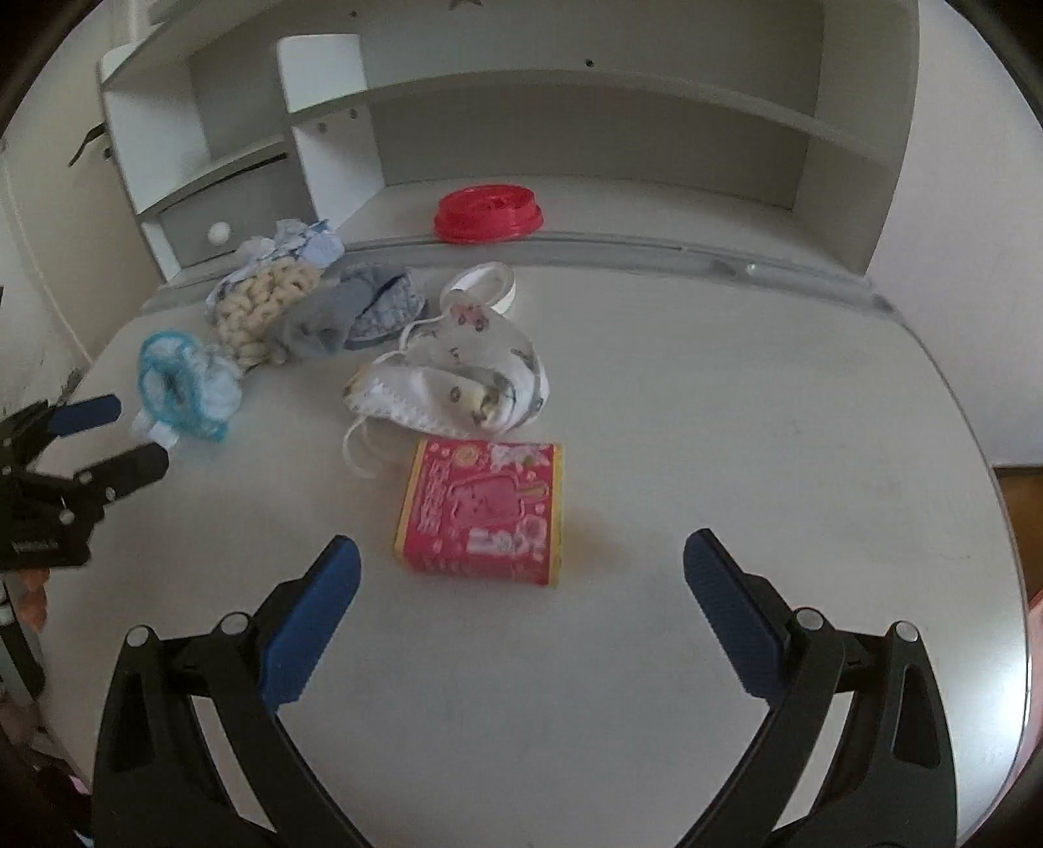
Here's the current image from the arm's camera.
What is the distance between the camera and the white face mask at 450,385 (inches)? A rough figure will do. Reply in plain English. The distance between the lens and the white face mask at 450,385 is 6 inches.
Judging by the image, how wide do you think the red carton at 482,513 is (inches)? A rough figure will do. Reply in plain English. The real width of the red carton at 482,513 is roughly 2 inches.
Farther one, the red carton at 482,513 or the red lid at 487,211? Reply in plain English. For the red carton at 482,513 versus the red lid at 487,211, the deeper object is the red lid.
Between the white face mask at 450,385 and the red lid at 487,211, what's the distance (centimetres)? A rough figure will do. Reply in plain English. The distance from the white face mask at 450,385 to the red lid at 487,211 is 17 centimetres.
